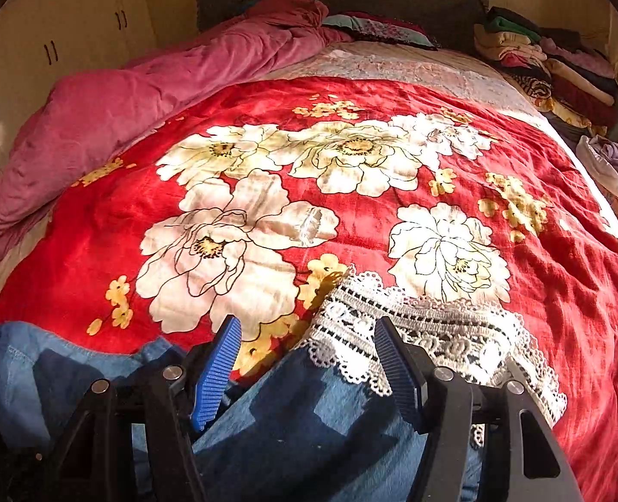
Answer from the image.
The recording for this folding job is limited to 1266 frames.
How far into the scene is the red blanket at pixel (353, 102), counting from the camera (cm)? Digits only. 38.2
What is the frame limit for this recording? 1266 frames
Quick one: pixel (80, 277) or pixel (103, 374), which is farther out from the camera? pixel (80, 277)
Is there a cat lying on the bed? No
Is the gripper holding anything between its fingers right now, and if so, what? Nothing clearly held
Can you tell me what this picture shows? Two black gripper arms reach over a bed with a red floral cover, a blue garment with white lace trim in front, a pink blanket to one side and stacks of folded fabric in the back.
What's nearer the camera in this picture, pixel (115, 73) or pixel (479, 256)? pixel (479, 256)
